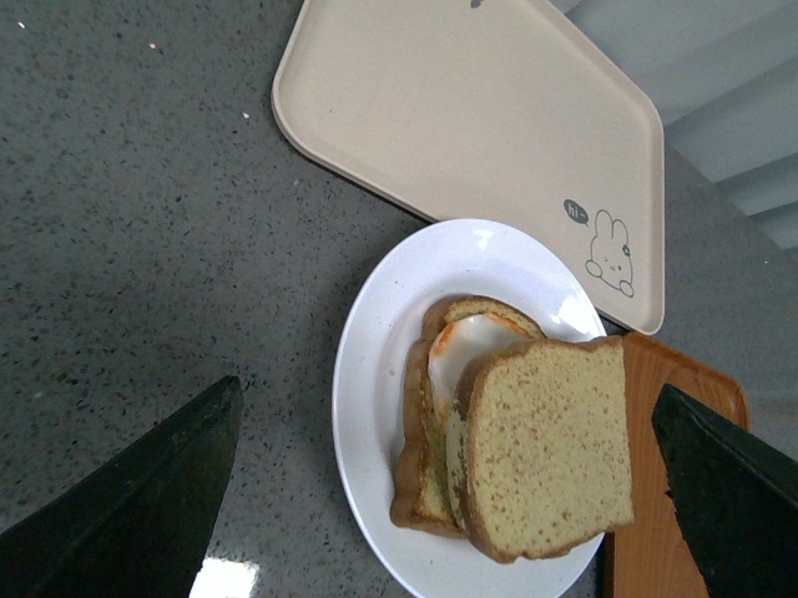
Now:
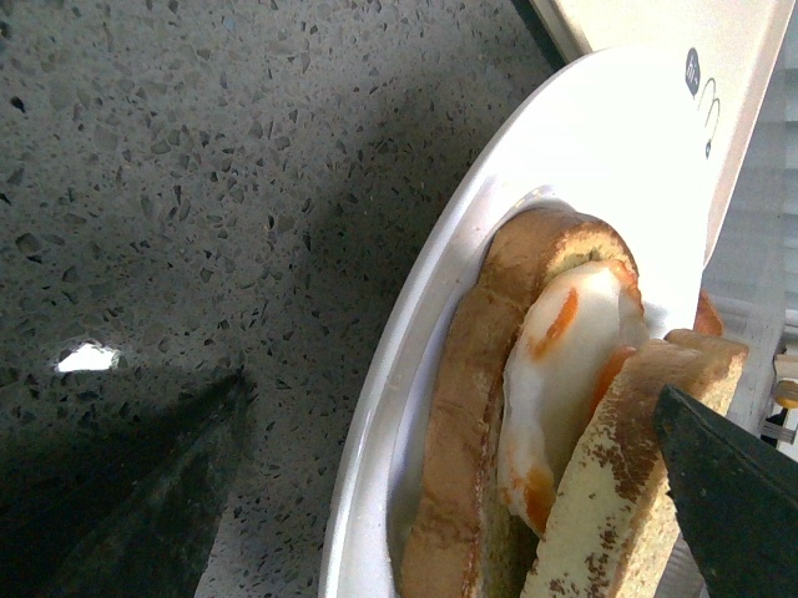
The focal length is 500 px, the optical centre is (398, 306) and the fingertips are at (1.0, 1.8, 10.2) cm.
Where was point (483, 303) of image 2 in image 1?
[419, 342]
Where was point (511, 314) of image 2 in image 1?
[429, 343]
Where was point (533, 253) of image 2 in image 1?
[437, 315]
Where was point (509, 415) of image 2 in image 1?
[433, 385]
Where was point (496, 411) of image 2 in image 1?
[427, 385]
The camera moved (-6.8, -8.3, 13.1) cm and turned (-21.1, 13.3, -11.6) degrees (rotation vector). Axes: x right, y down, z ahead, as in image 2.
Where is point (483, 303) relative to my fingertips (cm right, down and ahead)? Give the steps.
Match in image 1: (419, 342)
Lens distortion: small
Without the rotation = (419, 342) rotated by (21.1, -13.3, 11.6) degrees = (311, 144)
Shift in x = 311 − 483 = -172 px
Pixels from centre = 311 − 398 = -87 px
Depth = (focal length × move right − pixels from centre × move ahead) ÷ shift = (500 × (-6.8) − (-87) × 13.1) ÷ (-172) = (-3400 − (-1139.7)) ÷ (-172) = -2260.3 ÷ (-172) = 13.1 cm
Right of the camera = (x − centre x) × depth ÷ focal length = (483 − 398) × 13.1 ÷ 500 = 2.2 cm
Down from the camera = (y − centre y) × depth ÷ focal length = (303 − 306) × 13.1 ÷ 500 = -0.1 cm
From the fingertips = (right, down, depth) − fingertips = (2.2, -0.1, 13.1) − (1.0, 1.8, 10.2) = (1.2, -1.9, 2.9) cm
Between the fingers? no
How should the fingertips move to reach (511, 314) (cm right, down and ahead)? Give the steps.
Match in image 1: (429, 343)
Lens distortion: small
Without the rotation = (429, 343) rotated by (21.1, -13.3, 11.6) degrees = (321, 148)
Shift in x = 321 − 511 = -190 px
Pixels from centre = 321 − 398 = -77 px
Depth = (focal length × move right − pixels from centre × move ahead) ÷ shift = (500 × (-6.8) − (-77) × 13.1) ÷ (-190) = (-3400 − (-1008.7)) ÷ (-190) = -2391.3 ÷ (-190) = 12.6 cm
Right of the camera = (x − centre x) × depth ÷ focal length = (511 − 398) × 12.6 ÷ 500 = 2.8 cm
Down from the camera = (y − centre y) × depth ÷ focal length = (314 − 306) × 12.6 ÷ 500 = 0.2 cm
From the fingertips = (right, down, depth) − fingertips = (2.8, 0.2, 12.6) − (1.0, 1.8, 10.2) = (1.8, -1.6, 2.4) cm
Between the fingers? no
